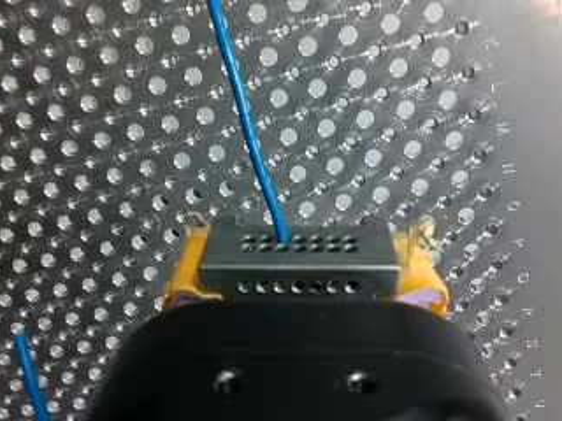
Say the depth of point (557, 386).
Answer: 288 mm
Less than 150 mm between the lens and point (144, 78)? Answer yes or no.
Answer: No
Would you say point (64, 320) or point (332, 28) is farther from the camera?
Answer: Point (64, 320)
